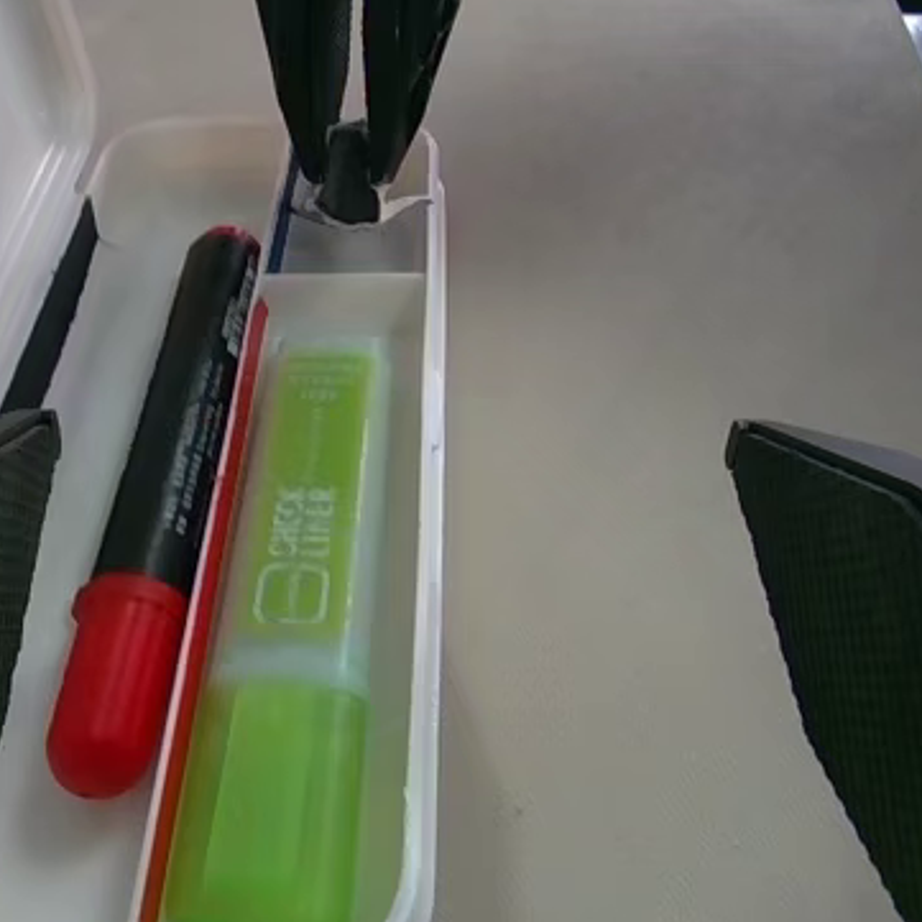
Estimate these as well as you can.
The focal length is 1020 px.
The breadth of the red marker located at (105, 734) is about 1.4cm.
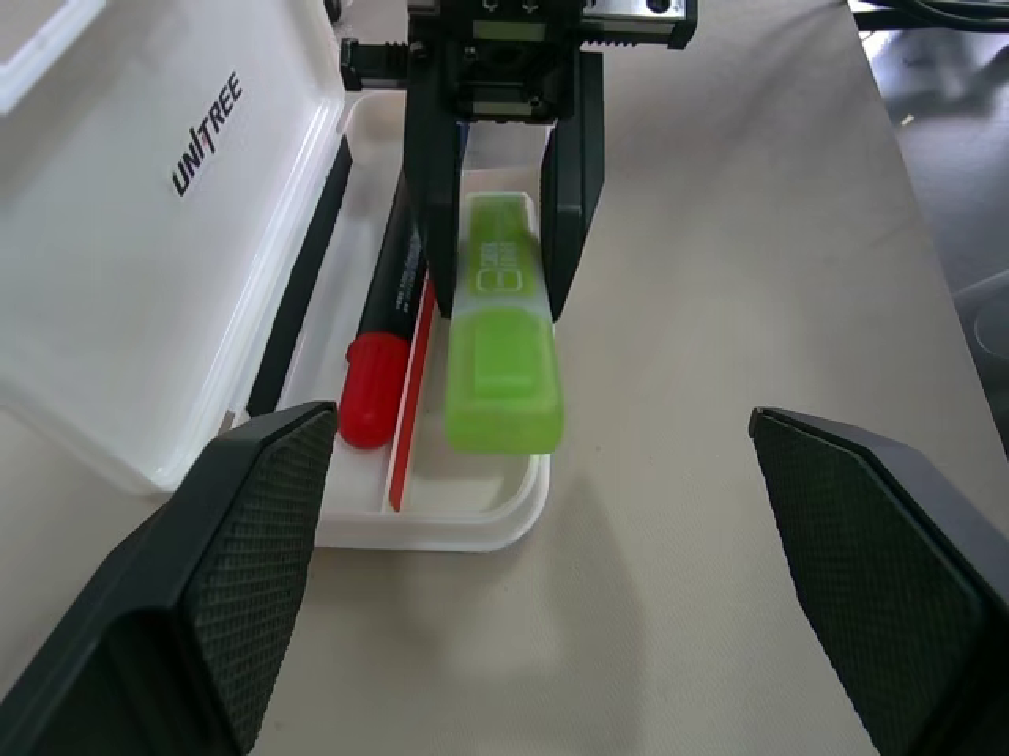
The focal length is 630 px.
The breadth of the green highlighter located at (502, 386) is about 2.4cm.
